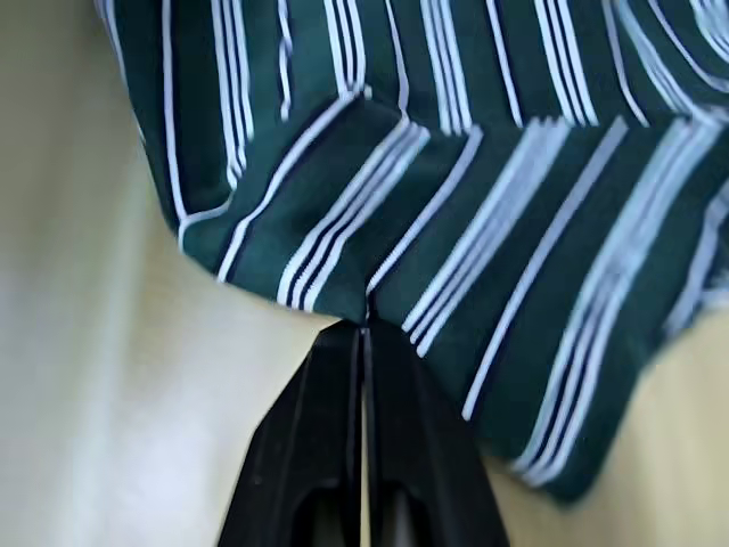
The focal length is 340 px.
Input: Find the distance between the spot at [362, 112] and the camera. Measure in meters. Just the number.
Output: 0.122
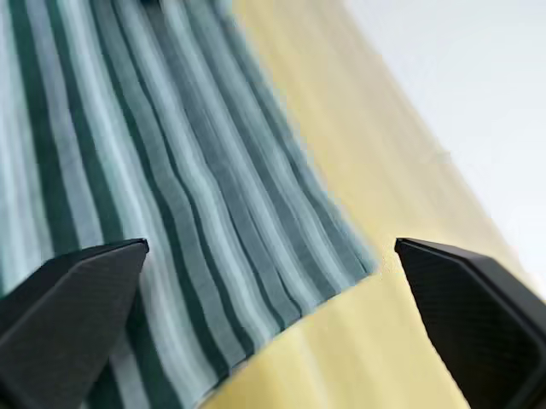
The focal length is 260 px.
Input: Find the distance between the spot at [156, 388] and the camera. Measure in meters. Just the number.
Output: 0.090
